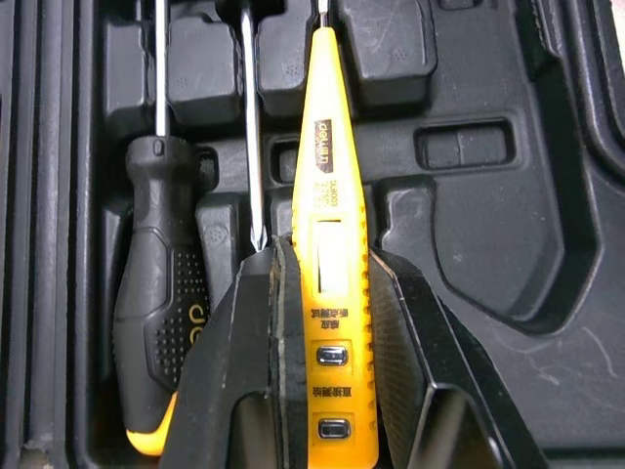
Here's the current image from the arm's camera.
1. How far away does the spot at pixel (597, 413) sit from the point where this was shot in cm?
8.9 cm.
2. distance from the screwdrivers near (156, 292) to the spot at pixel (395, 94) in cm? If something is missing from the image, reply 'skip'.
8.1 cm.
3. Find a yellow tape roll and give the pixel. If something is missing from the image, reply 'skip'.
skip
4. is the spot at pixel (307, 199) more distant from the lens than the spot at pixel (479, 345)
Yes.
